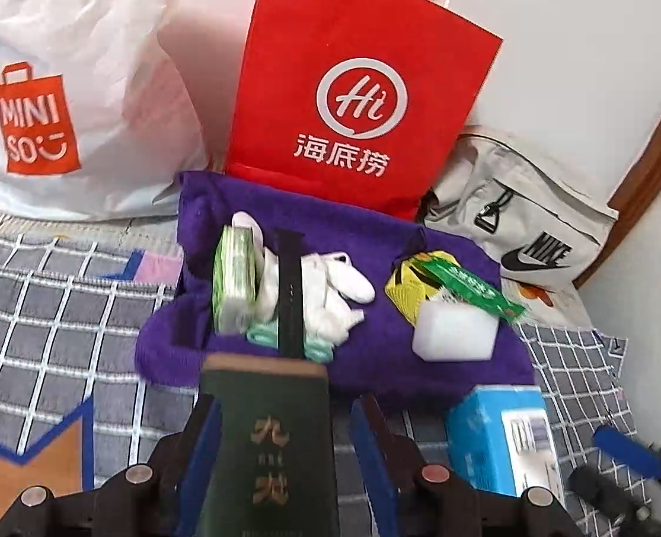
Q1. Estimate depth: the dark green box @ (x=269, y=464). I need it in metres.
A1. 0.169 metres

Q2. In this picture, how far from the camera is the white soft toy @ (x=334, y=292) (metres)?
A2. 0.318 metres

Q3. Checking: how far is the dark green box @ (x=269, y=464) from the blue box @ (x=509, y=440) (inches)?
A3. 7.4 inches

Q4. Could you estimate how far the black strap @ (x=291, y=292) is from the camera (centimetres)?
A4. 30.1 centimetres

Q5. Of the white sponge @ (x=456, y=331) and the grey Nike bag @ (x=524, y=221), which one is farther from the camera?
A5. the grey Nike bag

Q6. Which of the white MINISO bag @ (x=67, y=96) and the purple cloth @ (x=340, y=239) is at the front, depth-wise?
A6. the white MINISO bag

